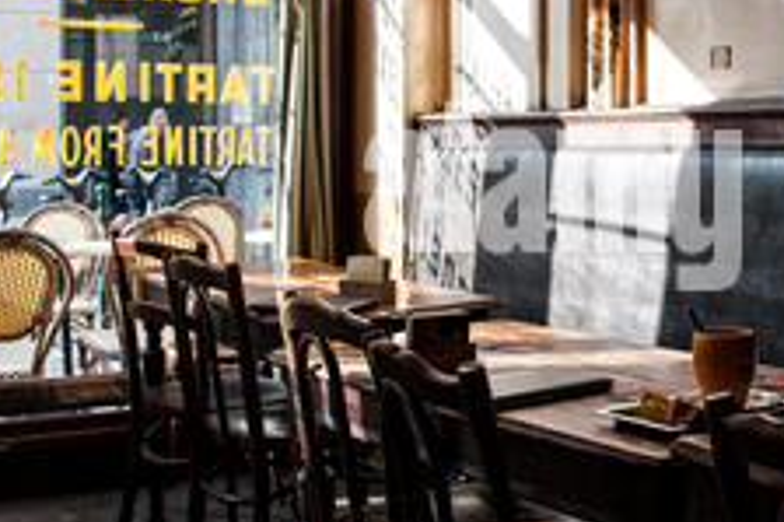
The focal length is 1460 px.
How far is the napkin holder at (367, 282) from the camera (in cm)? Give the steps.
Edges: (339, 281), (395, 281)
Physical size ≈ 15.2 cm
Apparent size = 395 - 339 = 56 px
Depth = focal length · physical size / apparent size = 1460 · 15.2 / 56 = 396.3 cm
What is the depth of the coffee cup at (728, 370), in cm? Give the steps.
Edges: (738, 327), (738, 403)
Physical size ≈ 12.7 cm
Apparent size = 403 - 327 = 76 px
Depth = focal length · physical size / apparent size = 1460 · 12.7 / 76 = 244.0 cm
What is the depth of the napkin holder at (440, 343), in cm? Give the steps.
Edges: (406, 343), (474, 344)
Physical size ≈ 12.8 cm
Apparent size = √((474 - 406)² + (344 - 343)²) = 68 px
Depth = focal length · physical size / apparent size = 1460 · 12.8 / 68 = 274.8 cm
